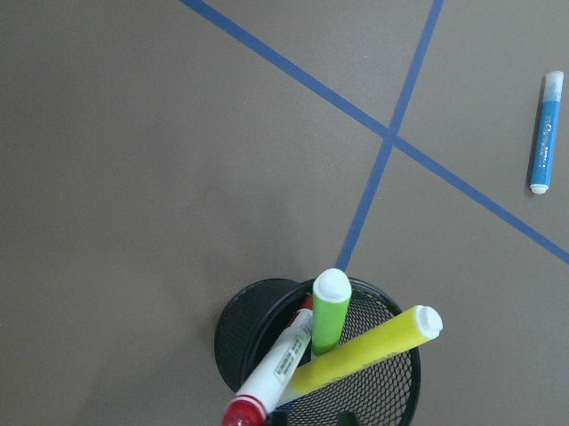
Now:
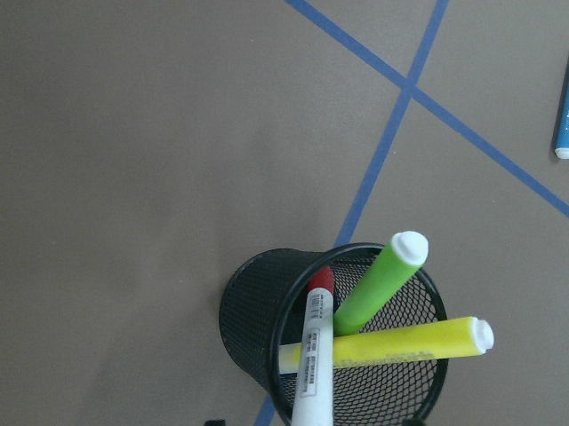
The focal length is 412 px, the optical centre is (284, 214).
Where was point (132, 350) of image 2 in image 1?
[140, 397]
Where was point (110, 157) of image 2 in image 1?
[117, 218]
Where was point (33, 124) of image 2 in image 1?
[46, 192]
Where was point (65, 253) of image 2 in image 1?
[76, 309]
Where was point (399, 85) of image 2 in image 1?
[382, 135]
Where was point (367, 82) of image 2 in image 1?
[352, 134]
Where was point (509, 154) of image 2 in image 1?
[487, 193]
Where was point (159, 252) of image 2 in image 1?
[163, 304]
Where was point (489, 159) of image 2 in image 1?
[468, 198]
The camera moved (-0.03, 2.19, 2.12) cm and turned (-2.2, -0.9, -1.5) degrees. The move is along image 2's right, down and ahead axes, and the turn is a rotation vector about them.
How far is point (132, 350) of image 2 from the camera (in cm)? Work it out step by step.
Match in image 1: (140, 397)
Lens distortion: small
Corrected for the turn = (140, 397) rotated by (2.2, 0.9, 1.5) degrees = (145, 374)
Parallax in y = 374 - 350 = 24 px
Pixels from centre = 374 - 214 = 160 px
Depth = (focal length * move down - pixels from centre * move ahead) / parallax = (412 * 2.19 - 160 * 2.12) / 24 = (902.28 - 339.2) / 24 = 563.08 / 24 = 23.5 cm
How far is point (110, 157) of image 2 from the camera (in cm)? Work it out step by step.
Match in image 1: (117, 218)
Lens distortion: small
Corrected for the turn = (117, 218) rotated by (2.2, 0.9, 1.5) degrees = (125, 198)
Parallax in y = 198 - 157 = 41 px
Pixels from centre = 198 - 214 = -16 px
Depth = (focal length * move down - pixels from centre * move ahead) / parallax = (412 * 2.19 - (-16) * 2.12) / 41 = (902.28 - (-33.92)) / 41 = 936.2 / 41 = 22.8 cm
